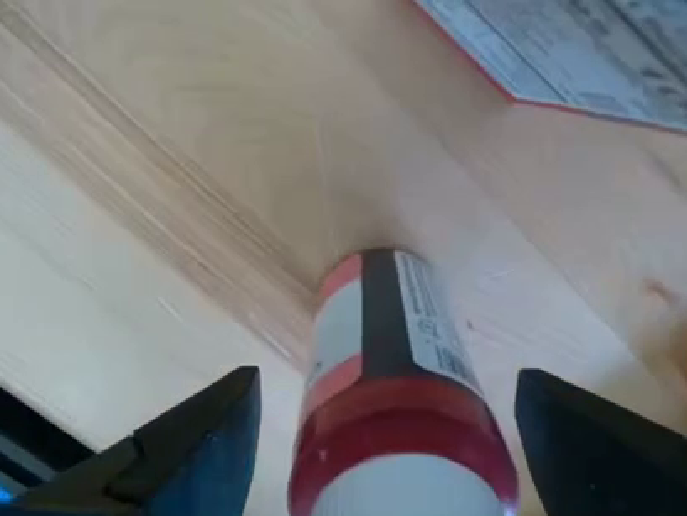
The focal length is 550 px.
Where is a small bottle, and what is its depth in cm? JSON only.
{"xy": [390, 419], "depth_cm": 7.4}
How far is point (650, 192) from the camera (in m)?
0.14
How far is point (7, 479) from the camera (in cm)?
17.1
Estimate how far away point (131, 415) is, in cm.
16.6
